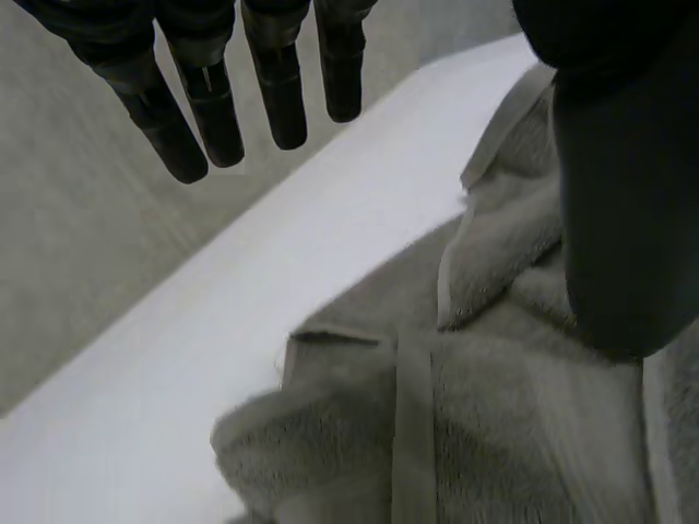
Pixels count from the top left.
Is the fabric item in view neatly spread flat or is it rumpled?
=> The fabric item is rumpled, with uneven folds.
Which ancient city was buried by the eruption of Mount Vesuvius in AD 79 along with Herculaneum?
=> The ancient Roman city of Pompeii was buried by that eruption along with Herculaneum.
How much greater is the camera distance to the surface at (x=441, y=241) than to the surface at (x=309, y=431)?
=> 10.6 cm behind.
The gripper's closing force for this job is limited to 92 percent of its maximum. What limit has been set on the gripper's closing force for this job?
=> The gripper's closing force is limited to 92 percent of its maximum.
From the camera's viewpoint, is the surface at (x=113, y=402) closer in than the towel @ (x=492, y=415)? Write 1 for yes and 0 for no.
=> 0
When you look at this picture and think about how far things are from the camera, which would you say is nearer, the surface at (x=81, y=194) or the surface at (x=462, y=59)?
=> Going with the surface at (x=81, y=194).
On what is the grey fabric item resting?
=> The grey fabric item is resting on a white, table-like surface.
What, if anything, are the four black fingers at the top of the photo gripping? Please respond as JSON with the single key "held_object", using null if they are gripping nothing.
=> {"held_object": null}
